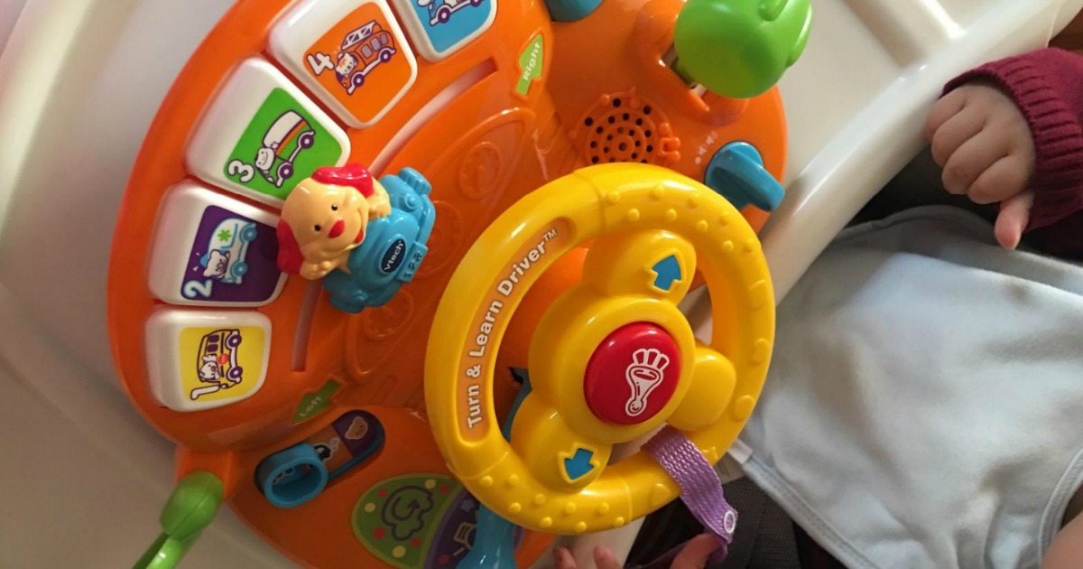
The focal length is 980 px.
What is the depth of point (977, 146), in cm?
54.4
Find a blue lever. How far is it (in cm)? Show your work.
Position in the image: (743, 178)
Edges: (714, 156), (779, 202)
Size in the image = √((779 − 714)² + (202 − 156)²) = 80 px
True size ≈ 4.2 cm
Depth = focal length × true size ÷ size in the image = 980 × 4.2 ÷ 80 = 51.5 cm
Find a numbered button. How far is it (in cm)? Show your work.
Position in the image: (263, 136)
Edges: (191, 139), (346, 136)
Size in the image = √((346 − 191)² + (139 − 136)²) = 155 px
True size ≈ 5.9 cm
Depth = focal length × true size ÷ size in the image = 980 × 5.9 ÷ 155 = 37.3 cm
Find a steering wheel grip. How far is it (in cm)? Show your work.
Position in the image: (581, 326)
Edges: (484, 502), (711, 193)
Size in the image = √((711 − 484)² + (502 − 193)²) = 383 px
True size ≈ 17.4 cm
Depth = focal length × true size ÷ size in the image = 980 × 17.4 ÷ 383 = 44.5 cm
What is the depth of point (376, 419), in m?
0.503
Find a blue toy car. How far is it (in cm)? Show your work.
Position in the image: (386, 247)
Edges: (347, 311), (427, 180)
Size in the image = √((427 − 347)² + (311 − 180)²) = 153 px
True size ≈ 6.3 cm
Depth = focal length × true size ÷ size in the image = 980 × 6.3 ÷ 153 = 40.4 cm
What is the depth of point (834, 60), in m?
0.609
